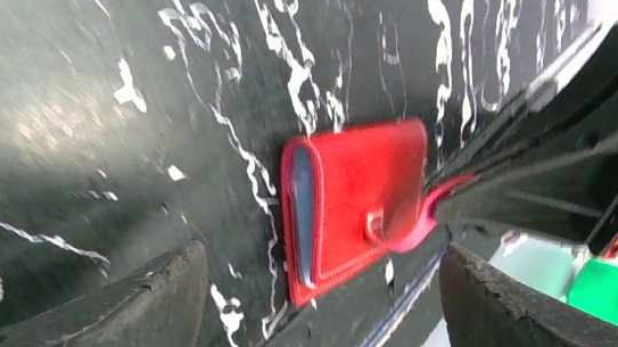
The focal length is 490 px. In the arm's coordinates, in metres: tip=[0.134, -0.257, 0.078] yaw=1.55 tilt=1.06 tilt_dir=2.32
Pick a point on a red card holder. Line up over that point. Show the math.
Red card holder: pixel (367, 158)
Where the gripper would land: (188, 211)
Error right in the picture ≈ 0.092 m
Error up in the picture ≈ 0.011 m
Picture right, in the arm's axes = (cos(yaw), sin(yaw)) = (cos(1.55), sin(1.55)) = (0.021, 1.000)
Picture up, in the arm's axes = (-sin(yaw), cos(yaw)) = (-1.000, 0.021)
Move = error right × picture right + error up × picture up = 0.092 × (0.021, 1.000) + 0.011 × (-1.000, 0.021) = (-0.009, 0.092) m
New position = tip + move = (0.134, -0.257) + (-0.009, 0.092) = (0.125, -0.165) m
Distance to move = √((-0.009)² + 0.092²) = 0.092 m
Lined up already (within 0.02 m)? 0.092 ≥ 0.02, so no
